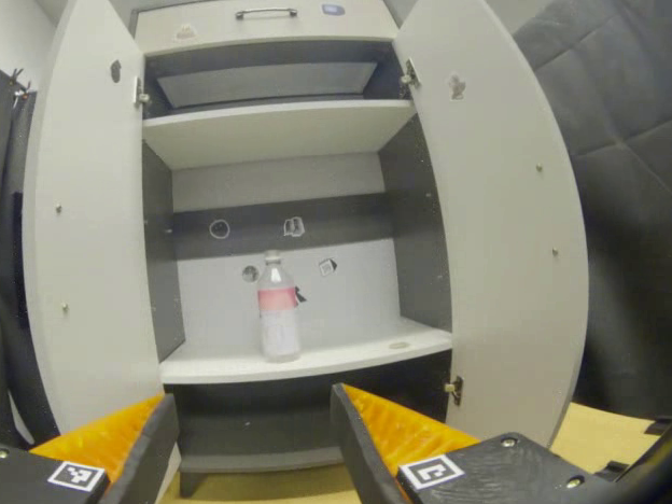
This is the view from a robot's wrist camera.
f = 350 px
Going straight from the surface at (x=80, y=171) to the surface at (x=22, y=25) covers two thousand four hundred thirty-two millimetres.
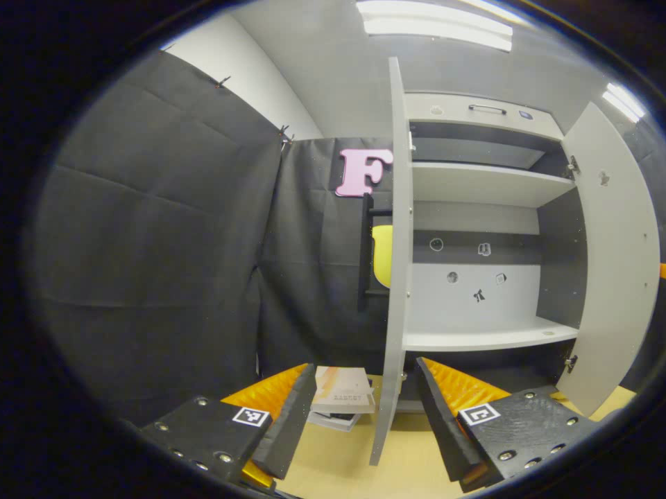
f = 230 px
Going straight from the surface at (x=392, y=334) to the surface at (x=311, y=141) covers one thousand four hundred eight millimetres.
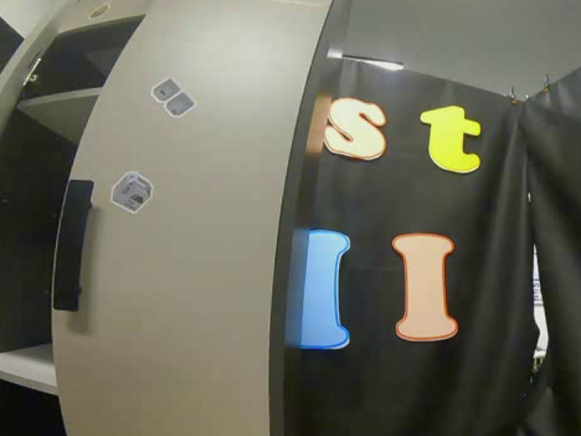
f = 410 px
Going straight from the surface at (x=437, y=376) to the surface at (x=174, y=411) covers seven hundred forty-nine millimetres.
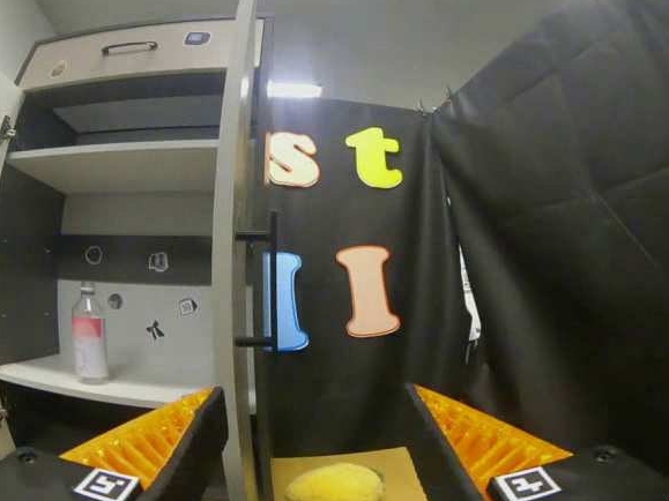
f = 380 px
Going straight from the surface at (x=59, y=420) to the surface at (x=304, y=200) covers nine hundred ninety-one millimetres.
